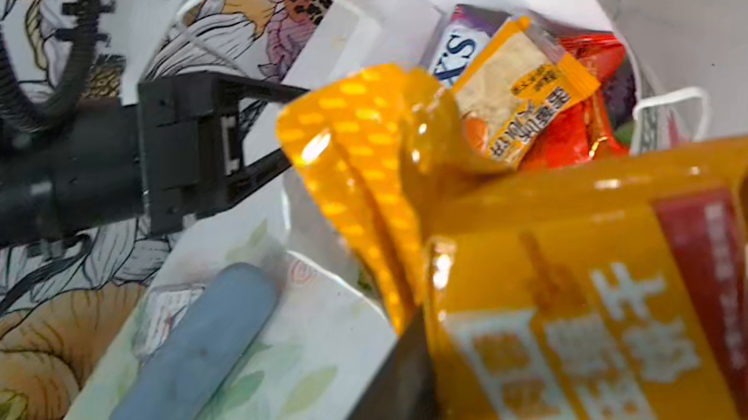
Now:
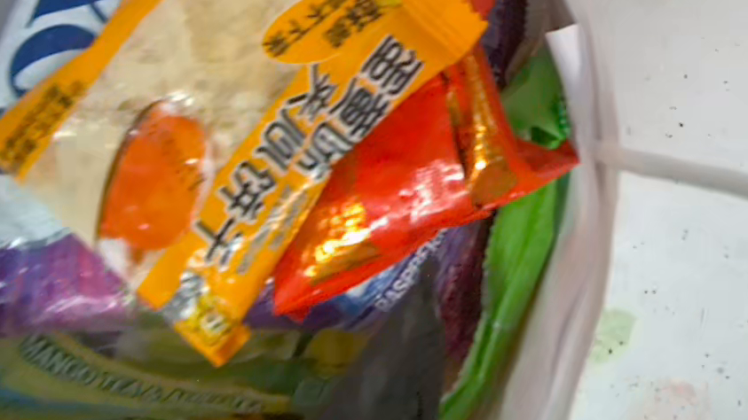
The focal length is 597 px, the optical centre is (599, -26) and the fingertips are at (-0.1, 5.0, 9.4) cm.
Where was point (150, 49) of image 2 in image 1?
[470, 90]
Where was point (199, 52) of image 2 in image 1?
[487, 93]
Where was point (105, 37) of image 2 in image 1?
[453, 88]
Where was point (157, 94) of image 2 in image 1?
[471, 107]
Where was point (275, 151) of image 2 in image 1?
[511, 133]
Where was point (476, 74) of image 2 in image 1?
[596, 106]
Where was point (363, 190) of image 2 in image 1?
[547, 154]
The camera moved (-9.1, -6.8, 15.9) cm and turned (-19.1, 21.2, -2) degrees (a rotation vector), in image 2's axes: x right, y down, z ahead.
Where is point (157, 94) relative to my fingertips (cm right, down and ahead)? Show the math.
Match in image 1: (471, 107)
Lens distortion: small
Without the rotation = (471, 107) rotated by (19.1, -21.2, 2) degrees = (208, -101)
Shift in y = -101 - 94 = -195 px
Pixels from centre = -101 - (-26) = -75 px
Depth = (focal length × move down - pixels from centre × move ahead) / shift = (597 × (-6.8) - (-75) × 15.9) / (-195) = (-4059.6 - (-1192.5)) / (-195) = -2867.1 / (-195) = 14.7 cm
Right of the camera ≈ -10.9 cm
Down from the camera ≈ 2.7 cm
Offset = (right, down, depth) - fingertips = (-10.9, 2.7, 14.7) - (-0.1, 5.0, 9.4) = (-10.8, -2.3, 5.3) cm
Would closing now pinch that exact spot? no
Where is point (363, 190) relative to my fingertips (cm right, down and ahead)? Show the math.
Match in image 1: (547, 154)
Lens distortion: small
Without the rotation = (547, 154) rotated by (19.1, -21.2, 2) degrees = (308, -51)
Shift in y = -51 - 190 = -241 px
Pixels from centre = -51 - (-26) = -25 px
Depth = (focal length × move down - pixels from centre × move ahead) / shift = (597 × (-6.8) - (-25) × 15.9) / (-241) = (-4059.6 - (-397.5)) / (-241) = -3662.1 / (-241) = 15.2 cm
Right of the camera ≈ -6.0 cm
Down from the camera ≈ 5.1 cm
Offset = (right, down, depth) - fingertips = (-6.0, 5.1, 15.2) - (-0.1, 5.0, 9.4) = (-5.9, 0.1, 5.8) cm
Would closing now pinch that exact spot? no
